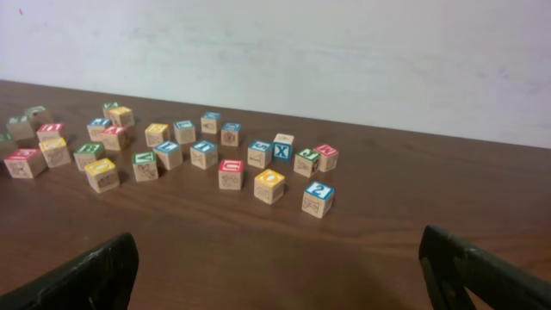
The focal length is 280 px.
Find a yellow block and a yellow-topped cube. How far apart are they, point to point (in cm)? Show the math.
Yellow block: at (104, 164), depth ≈ 36.9 cm
Yellow-topped cube: at (269, 180), depth ≈ 36.3 cm
Offset across the image ≈ 21.9 cm
Depth offset = 36.9 - 36.3 = 0.6 cm
Straight-line distance = √(offset across the image² + depth offset²) = √(21.9² + 0.6²) = 21.9 cm
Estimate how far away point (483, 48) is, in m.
0.499
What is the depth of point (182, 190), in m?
0.380
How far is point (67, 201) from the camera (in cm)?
34.8
